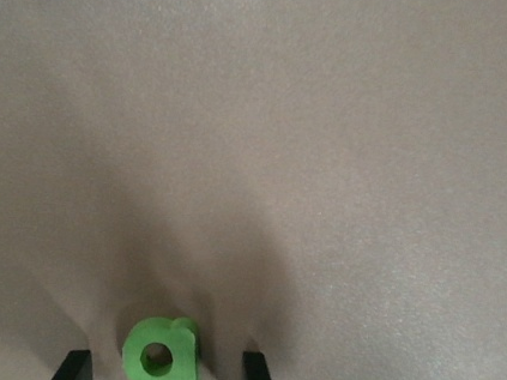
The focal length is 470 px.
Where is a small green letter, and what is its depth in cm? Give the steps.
Location: (160, 353)
Opposite edges: (124, 368), (197, 368)
Apparent size = 197 - 124 = 73 px
Physical size ~ 2.4 cm
Depth = focal length * physical size / apparent size = 470 * 2.4 / 73 = 15.5 cm
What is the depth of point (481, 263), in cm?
14.3
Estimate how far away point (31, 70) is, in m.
0.140
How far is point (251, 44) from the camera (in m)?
0.135
